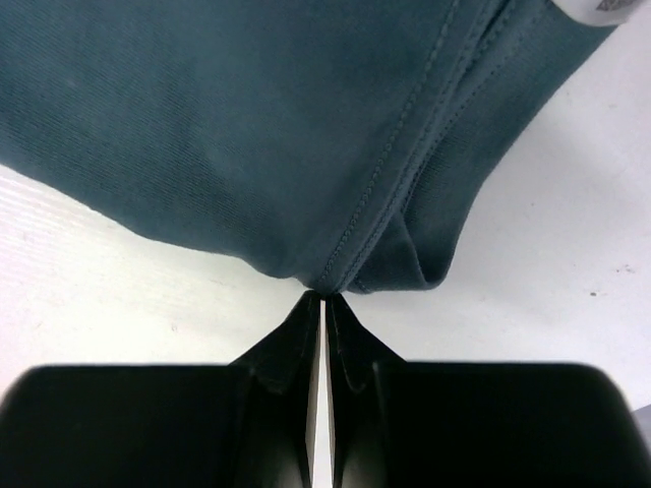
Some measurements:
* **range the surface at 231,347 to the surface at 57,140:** 10.7 cm.
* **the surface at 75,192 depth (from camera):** 11.0 cm.
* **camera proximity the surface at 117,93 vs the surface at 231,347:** The surface at 117,93.
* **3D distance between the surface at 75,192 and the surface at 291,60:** 6.9 cm.
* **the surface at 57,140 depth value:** 10.2 cm.
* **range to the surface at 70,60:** 9.3 cm.
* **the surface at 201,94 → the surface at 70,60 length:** 3.0 cm.
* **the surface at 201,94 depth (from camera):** 10.3 cm.
